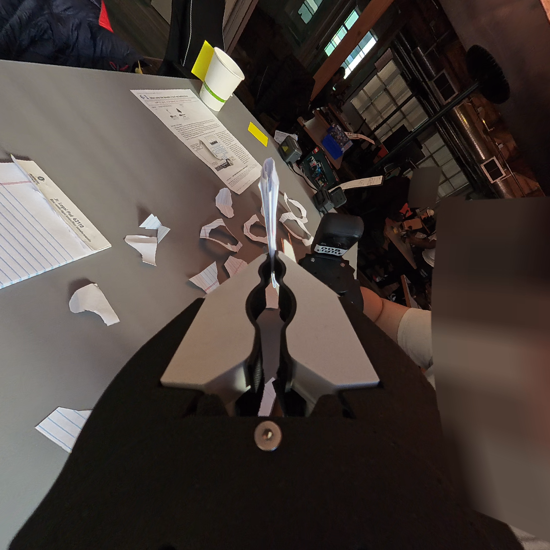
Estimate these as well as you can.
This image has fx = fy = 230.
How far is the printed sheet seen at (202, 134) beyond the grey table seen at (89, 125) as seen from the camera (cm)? 20.3
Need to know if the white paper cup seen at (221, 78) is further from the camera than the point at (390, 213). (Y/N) N.
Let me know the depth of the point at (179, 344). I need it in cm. 7.6
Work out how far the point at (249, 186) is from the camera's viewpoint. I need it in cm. 58.1
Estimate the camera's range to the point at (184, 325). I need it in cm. 8.3
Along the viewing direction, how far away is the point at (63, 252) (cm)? 24.9
